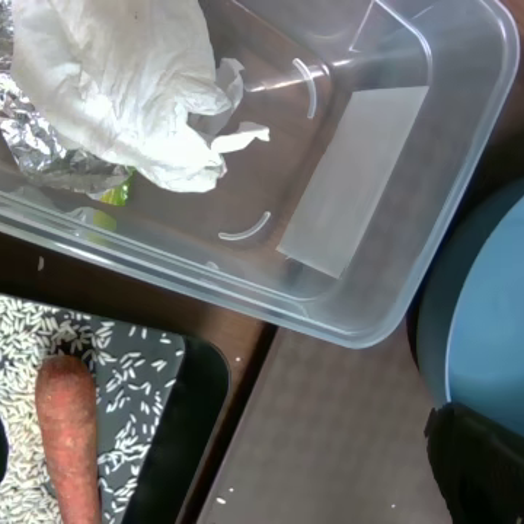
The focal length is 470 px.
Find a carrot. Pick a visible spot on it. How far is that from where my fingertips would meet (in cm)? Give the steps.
Where the fingertips would meet: pixel (208, 430), depth ≈ 9.5 cm
Carrot: pixel (66, 387), depth ≈ 21.1 cm
Forward = object depth − fingertip depth = 21.1 − 9.5 = 11.6 cm
Right of the fingertips ≈ -6.5 cm
Down from the fingertips ≈ 2.2 cm
Total distance = √(forward² + right² + down²) = √(11.6² + (-6.5)² + 2.2²) = 13.5 cm
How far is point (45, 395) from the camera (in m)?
0.21
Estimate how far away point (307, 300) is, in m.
0.19
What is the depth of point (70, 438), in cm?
21.7
